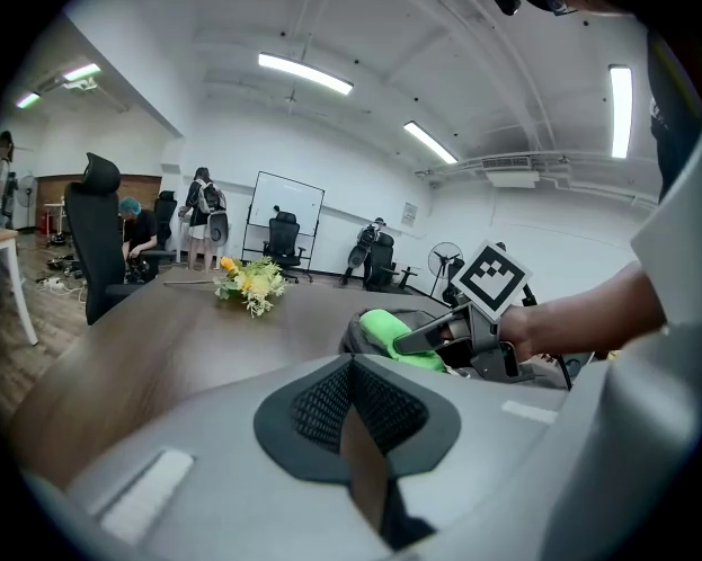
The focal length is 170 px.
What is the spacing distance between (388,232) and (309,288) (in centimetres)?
365.2

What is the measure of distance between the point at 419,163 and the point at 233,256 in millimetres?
4390

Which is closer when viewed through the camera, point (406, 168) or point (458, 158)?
point (458, 158)

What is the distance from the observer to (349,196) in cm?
320.8

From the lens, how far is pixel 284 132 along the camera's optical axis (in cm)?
227.2

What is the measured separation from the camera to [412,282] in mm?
4465

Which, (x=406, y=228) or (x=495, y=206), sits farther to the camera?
(x=406, y=228)

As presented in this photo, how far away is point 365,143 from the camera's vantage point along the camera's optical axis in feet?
9.635

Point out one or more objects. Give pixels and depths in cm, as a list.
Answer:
- cloth (398,331): 25.0 cm
- backpack (364,334): 28.4 cm

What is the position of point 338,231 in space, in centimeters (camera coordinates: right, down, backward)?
(-25.6, -101.5, -340.5)

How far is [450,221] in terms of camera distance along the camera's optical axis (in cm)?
364.2

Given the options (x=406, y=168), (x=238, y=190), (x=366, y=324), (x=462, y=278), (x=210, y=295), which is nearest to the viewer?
(x=462, y=278)

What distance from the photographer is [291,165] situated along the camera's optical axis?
2552mm

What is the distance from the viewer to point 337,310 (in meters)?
0.497

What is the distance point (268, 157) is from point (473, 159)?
11.864 ft

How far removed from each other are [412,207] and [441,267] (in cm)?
175.0

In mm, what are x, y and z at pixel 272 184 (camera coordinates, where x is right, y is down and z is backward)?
(-1277, -1554, -2359)

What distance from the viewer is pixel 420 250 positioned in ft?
14.316
